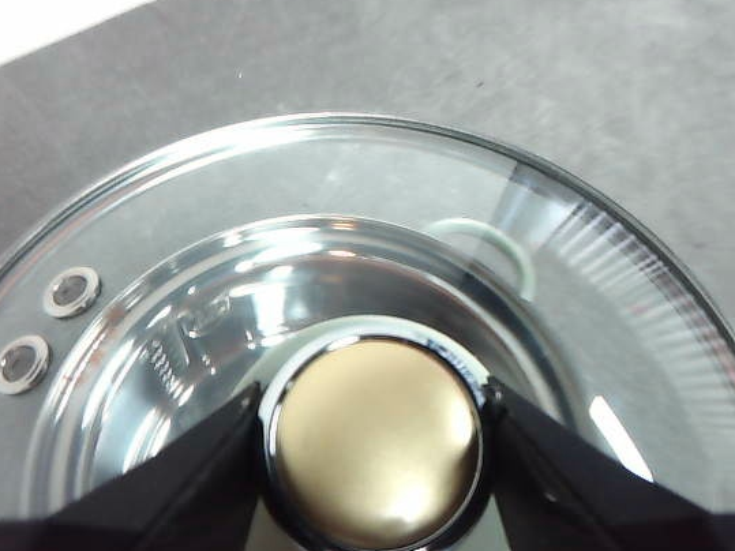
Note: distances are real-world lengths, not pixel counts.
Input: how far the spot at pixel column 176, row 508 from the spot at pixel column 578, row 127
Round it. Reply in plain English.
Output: Around 55 cm.
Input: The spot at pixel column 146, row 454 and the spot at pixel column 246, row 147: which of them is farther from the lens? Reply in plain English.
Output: The spot at pixel column 246, row 147 sits farther back.
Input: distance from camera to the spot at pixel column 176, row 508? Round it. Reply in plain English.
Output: The depth is 10 cm.
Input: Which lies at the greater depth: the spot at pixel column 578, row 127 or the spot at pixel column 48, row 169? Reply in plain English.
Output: The spot at pixel column 578, row 127 is further.
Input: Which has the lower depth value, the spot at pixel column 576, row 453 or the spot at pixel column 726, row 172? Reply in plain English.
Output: That would be the spot at pixel column 576, row 453.
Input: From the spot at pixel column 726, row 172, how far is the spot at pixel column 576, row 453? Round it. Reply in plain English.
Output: It's about 54 cm.
